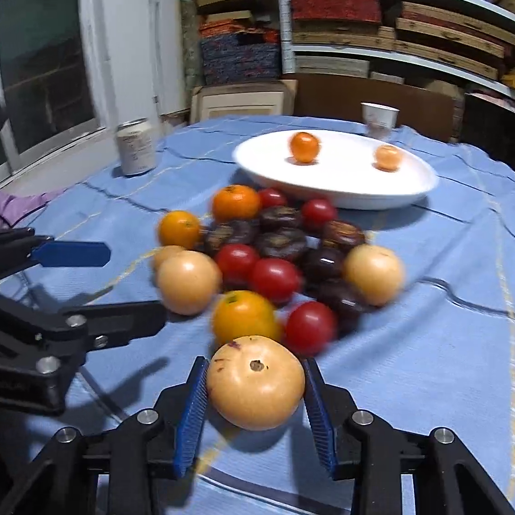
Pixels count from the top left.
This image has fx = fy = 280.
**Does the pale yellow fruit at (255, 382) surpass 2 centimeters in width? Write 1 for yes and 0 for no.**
1

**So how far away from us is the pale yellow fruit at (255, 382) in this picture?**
Looks like 10 centimeters.

